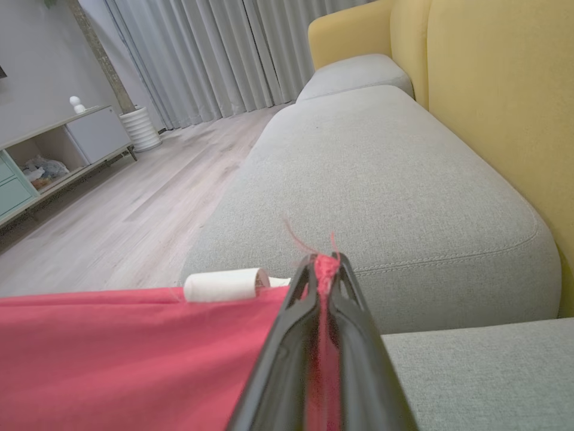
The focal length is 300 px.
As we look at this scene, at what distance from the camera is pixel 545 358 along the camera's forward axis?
18.5 centimetres

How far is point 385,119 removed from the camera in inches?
29.41

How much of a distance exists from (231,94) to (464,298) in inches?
139.31

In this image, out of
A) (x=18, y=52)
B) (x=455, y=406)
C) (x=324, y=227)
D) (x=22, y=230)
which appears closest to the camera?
(x=455, y=406)

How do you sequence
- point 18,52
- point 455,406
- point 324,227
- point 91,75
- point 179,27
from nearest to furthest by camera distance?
point 455,406, point 324,227, point 18,52, point 91,75, point 179,27

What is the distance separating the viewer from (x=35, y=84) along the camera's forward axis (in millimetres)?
2446

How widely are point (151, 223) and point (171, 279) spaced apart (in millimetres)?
576

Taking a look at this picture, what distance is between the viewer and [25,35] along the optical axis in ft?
7.979

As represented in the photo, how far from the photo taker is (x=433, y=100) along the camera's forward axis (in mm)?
1062

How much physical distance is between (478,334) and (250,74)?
11.566 ft

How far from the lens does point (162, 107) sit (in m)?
3.687

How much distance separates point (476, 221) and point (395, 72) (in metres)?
1.316

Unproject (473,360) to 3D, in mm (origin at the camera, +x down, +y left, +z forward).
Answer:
(112, -143, 202)

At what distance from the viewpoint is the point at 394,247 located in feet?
1.192

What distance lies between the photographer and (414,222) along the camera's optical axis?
1.242 feet

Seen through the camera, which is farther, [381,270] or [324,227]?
[324,227]

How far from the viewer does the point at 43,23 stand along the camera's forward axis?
259.0cm

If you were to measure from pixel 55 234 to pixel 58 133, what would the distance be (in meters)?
0.906

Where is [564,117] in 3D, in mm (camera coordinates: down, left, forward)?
(-126, -348, 332)

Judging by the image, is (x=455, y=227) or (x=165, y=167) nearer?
(x=455, y=227)

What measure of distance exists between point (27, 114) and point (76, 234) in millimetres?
1304

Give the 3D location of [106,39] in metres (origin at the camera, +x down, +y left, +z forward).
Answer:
(-1.754, 1.790, 3.212)

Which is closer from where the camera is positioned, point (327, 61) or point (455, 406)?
point (455, 406)
